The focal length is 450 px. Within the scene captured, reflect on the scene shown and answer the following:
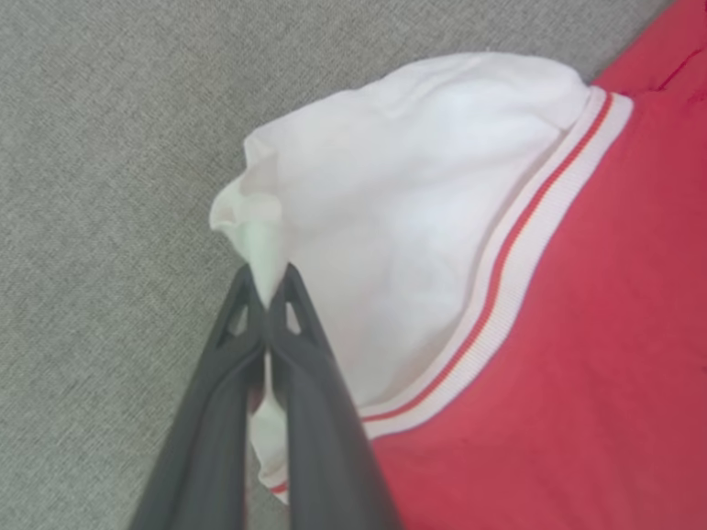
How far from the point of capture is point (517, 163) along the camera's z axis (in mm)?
160

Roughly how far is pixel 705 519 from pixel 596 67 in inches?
6.58

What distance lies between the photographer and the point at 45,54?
0.161m

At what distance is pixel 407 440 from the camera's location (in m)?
0.159

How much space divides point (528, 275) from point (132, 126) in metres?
0.155

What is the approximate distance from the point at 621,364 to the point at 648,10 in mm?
131

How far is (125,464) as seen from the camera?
157 millimetres

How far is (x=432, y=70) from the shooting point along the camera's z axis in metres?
0.159

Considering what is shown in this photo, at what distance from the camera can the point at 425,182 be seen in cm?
15.6

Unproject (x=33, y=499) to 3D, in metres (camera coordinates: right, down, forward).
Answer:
(-0.119, 0.089, 0.155)

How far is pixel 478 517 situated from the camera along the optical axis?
161mm

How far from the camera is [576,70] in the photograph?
0.171 metres

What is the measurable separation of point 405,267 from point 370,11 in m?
0.098

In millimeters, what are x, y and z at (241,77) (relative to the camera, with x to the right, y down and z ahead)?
(-42, -71, 163)

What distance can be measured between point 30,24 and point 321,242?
0.154 metres

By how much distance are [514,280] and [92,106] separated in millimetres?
170

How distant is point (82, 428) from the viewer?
0.156 meters

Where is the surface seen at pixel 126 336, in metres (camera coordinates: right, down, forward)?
(-0.084, 0.027, 0.157)
